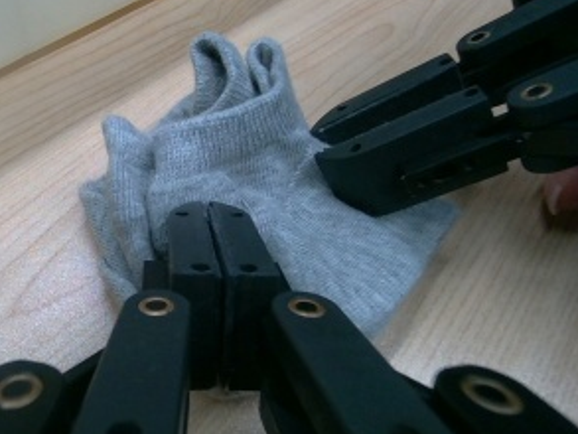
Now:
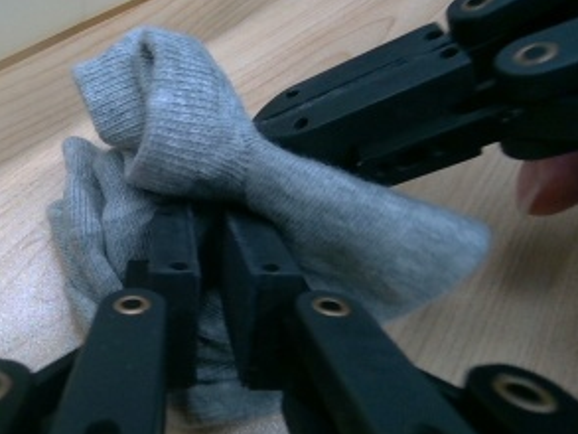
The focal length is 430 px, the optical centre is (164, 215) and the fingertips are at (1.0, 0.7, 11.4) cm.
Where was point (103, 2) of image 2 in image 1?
out of view
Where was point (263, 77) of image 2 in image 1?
[307, 49]
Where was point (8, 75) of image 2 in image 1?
[68, 52]
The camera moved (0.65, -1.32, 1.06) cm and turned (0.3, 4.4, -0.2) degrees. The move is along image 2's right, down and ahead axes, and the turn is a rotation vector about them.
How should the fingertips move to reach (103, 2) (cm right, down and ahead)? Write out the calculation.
Match in image 1: out of view, so can't triangulate
Depth by eye ~ 17.8 cm
Right of the camera = (x - centre x) * depth / focal length = (103 - 164) * 17.8 / 430 = -2.5 cm
Down from the camera = (y - centre y) * depth / focal length = (2 - 215) * 17.8 / 430 = -8.8 cm
Offset = (right, down, depth) - fingertips = (-2.5, -8.8, 17.8) - (1.0, 0.7, 11.4) = (-3.5, -9.5, 6.4) cm
Between the fingers? no
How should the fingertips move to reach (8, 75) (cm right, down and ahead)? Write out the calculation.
Match in image 1: (68, 52)
Lens distortion: small
Corrected for the turn = (68, 52) rotated by (-0.3, -4.4, 0.2) degrees = (33, 51)
Disparity in x = 33 - 8 = 25 px
Pixels from centre = 33 - 164 = -131 px
Depth = (focal length * move right - pixels from centre * move ahead) / disparity = (430 * 0.65 - (-131) * 1.06) / 25 = (279.5 - (-138.86)) / 25 = 418.36 / 25 = 16.7 cm
Right of the camera = (x - centre x) * depth / focal length = (8 - 164) * 16.7 / 430 = -6.1 cm
Down from the camera = (y - centre y) * depth / focal length = (75 - 215) * 16.7 / 430 = -5.4 cm
Offset = (right, down, depth) - fingertips = (-6.1, -5.4, 16.7) - (1.0, 0.7, 11.4) = (-7.1, -6.1, 5.3) cm
Between the fingers? no
